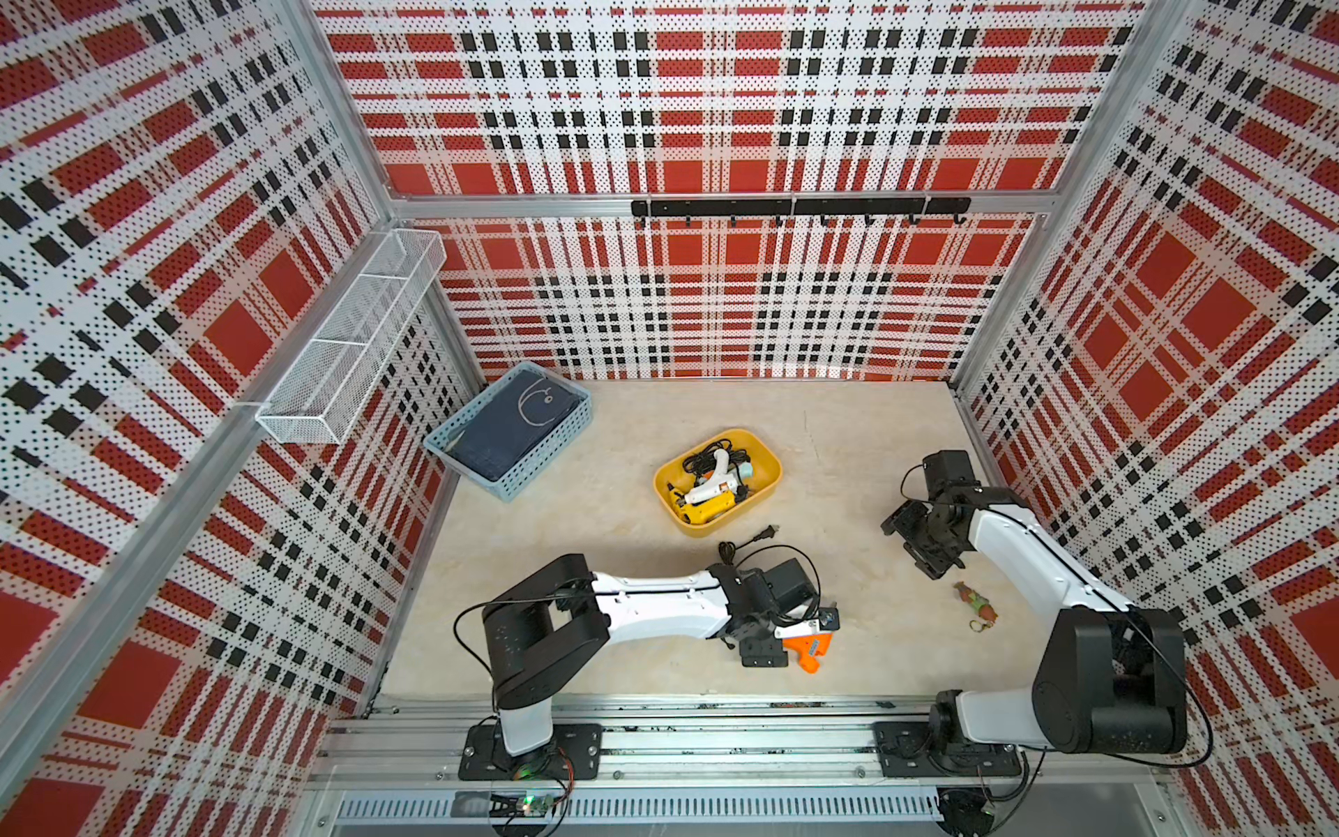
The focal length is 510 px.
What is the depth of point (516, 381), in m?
1.15
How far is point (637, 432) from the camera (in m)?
1.16
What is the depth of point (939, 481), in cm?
70.9
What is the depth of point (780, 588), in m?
0.65
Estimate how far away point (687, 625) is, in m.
0.56
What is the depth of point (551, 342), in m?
1.20
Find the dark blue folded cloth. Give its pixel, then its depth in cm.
(531, 403), 109.3 cm
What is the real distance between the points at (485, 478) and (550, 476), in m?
0.14
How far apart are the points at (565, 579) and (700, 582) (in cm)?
16.3
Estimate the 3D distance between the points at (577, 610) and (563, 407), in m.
0.63
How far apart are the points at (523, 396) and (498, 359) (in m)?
0.19
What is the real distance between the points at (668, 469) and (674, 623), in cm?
49.1
